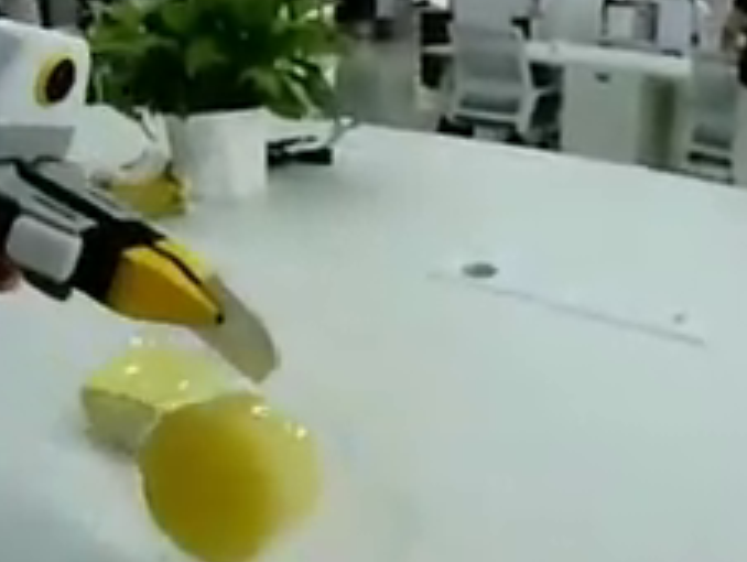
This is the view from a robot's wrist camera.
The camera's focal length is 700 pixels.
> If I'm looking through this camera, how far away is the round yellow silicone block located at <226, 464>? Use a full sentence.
The camera is separated from the round yellow silicone block located at <226, 464> by 27.9cm.
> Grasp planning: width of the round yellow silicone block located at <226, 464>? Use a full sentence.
The round yellow silicone block located at <226, 464> is roughly 7.2cm across.
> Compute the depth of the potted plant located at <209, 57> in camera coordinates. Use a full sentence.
The potted plant located at <209, 57> sits 82.9cm from the camera.
